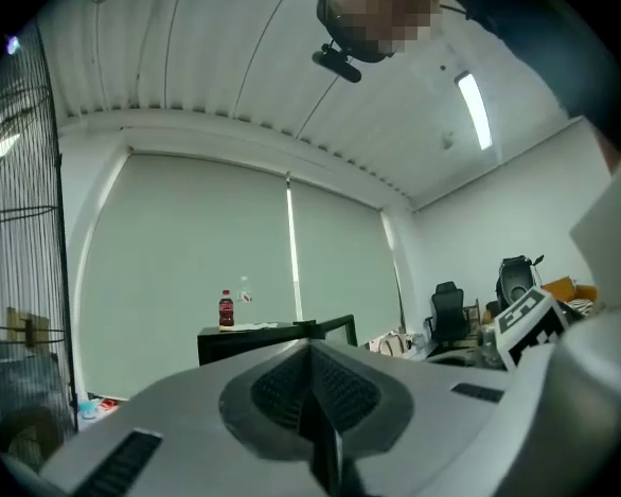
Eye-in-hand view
[request] What is the distance between the camera and the point at (208, 305)?
[reply] 1.02 m
[request] I'd like the distance from the camera to the point at (290, 191).
[reply] 1.81 m
[request] From this vantage point, how far off is the point at (418, 316)?
[reply] 1.99 m
[request] please estimate depth for the point at (278, 117)
[reply] 1.44 m
[request] Tell me how far into the scene the point at (201, 317) sits, measured from the camera.
[reply] 0.96 m
[request] How far does the point at (447, 276) lie from the point of view of this shot?
[reply] 2.36 m
